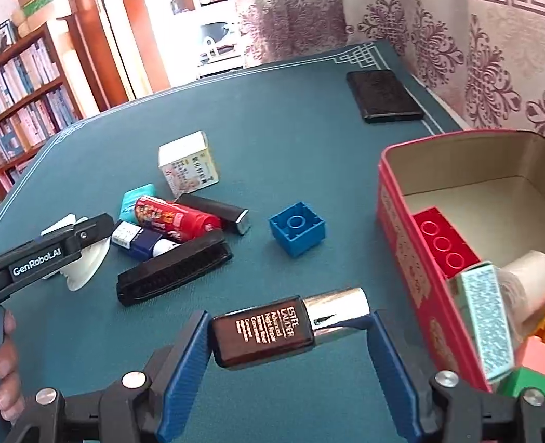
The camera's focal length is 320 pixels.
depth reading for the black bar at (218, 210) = 275 mm
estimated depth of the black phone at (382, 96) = 395 mm
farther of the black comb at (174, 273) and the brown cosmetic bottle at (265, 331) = the black comb
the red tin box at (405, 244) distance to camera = 192 mm
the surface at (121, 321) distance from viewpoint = 235 mm
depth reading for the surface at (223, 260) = 251 mm
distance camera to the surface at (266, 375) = 184 mm
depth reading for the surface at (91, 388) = 193 mm
